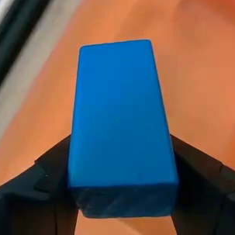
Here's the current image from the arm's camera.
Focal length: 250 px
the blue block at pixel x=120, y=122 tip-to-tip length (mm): 65
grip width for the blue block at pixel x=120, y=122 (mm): 30
